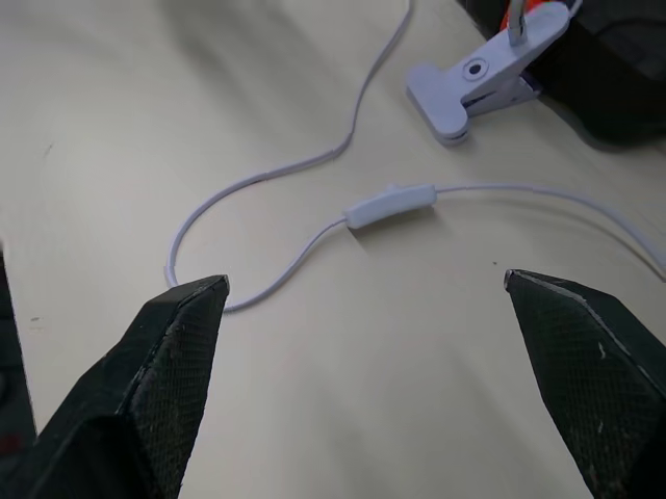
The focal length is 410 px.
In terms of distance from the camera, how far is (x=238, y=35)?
348mm

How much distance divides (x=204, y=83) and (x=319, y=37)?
0.108 meters

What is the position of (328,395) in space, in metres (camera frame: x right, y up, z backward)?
(0.000, -0.079, -0.219)

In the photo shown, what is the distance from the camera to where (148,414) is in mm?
61

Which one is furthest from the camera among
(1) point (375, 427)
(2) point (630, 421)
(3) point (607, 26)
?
(3) point (607, 26)

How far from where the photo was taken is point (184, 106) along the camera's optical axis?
0.311 metres

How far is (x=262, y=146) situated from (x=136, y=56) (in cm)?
14.3

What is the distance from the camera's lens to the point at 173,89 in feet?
1.043

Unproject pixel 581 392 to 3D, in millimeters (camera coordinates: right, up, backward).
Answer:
(45, -26, -72)

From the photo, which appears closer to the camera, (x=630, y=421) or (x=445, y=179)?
(x=630, y=421)

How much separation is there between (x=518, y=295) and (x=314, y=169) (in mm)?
208

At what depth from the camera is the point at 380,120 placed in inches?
12.28

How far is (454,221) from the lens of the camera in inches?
10.72

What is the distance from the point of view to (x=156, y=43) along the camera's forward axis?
341 mm

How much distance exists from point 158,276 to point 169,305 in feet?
0.613

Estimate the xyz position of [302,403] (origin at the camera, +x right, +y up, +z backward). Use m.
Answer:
(-0.013, -0.082, -0.216)

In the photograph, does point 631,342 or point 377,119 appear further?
point 377,119

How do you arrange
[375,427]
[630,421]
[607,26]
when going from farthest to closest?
[607,26]
[375,427]
[630,421]

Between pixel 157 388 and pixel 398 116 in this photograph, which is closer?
pixel 157 388

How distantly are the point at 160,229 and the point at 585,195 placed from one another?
29.0 centimetres

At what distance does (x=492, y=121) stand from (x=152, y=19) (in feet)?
0.987

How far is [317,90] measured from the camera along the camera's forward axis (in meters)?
0.323

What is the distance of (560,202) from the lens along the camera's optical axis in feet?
0.926
